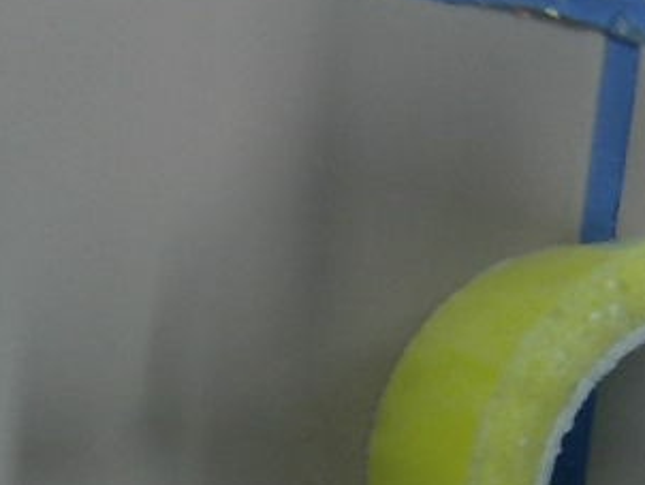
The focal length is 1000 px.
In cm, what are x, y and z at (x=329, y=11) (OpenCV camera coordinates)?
(0.1, -5.1, 22.9)

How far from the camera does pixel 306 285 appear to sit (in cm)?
22.1

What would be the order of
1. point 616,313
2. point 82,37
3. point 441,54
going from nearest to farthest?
point 616,313
point 82,37
point 441,54

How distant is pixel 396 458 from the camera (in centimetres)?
20.8

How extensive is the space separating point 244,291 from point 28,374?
4.9 cm

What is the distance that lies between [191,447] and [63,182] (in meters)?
0.06

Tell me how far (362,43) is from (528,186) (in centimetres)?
5.1

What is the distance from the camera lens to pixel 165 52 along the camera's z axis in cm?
21.7

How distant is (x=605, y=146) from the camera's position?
0.808 ft

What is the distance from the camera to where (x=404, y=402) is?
0.21 meters

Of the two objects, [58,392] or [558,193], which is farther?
[558,193]

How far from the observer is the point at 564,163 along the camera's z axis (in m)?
0.24

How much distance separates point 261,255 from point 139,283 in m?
0.03

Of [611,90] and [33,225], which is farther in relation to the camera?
[611,90]

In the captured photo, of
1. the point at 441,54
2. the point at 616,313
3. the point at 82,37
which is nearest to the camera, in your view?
the point at 616,313

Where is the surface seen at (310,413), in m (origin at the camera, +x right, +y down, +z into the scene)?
(-0.003, 0.038, 0.220)

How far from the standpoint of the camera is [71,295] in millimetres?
206

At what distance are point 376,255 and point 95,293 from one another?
0.06m

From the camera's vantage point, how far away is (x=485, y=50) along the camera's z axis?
239mm

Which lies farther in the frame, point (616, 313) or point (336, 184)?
point (336, 184)

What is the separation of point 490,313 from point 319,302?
3.9 cm

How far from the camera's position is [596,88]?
24.7 centimetres

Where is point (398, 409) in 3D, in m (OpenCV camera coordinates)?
(0.016, 0.036, 0.214)
